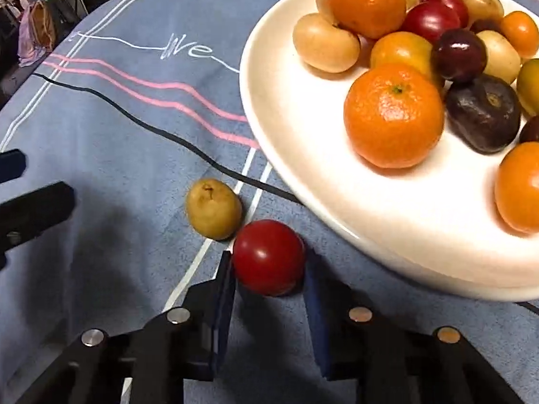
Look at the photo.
The red fruit @ (267,253): how wide? Use centimeters. Digits only.
2.8

Please compute the straight-line distance between the white plate @ (430,223) and the red fruit @ (267,253). Use centimeters. Digits only.
7.3

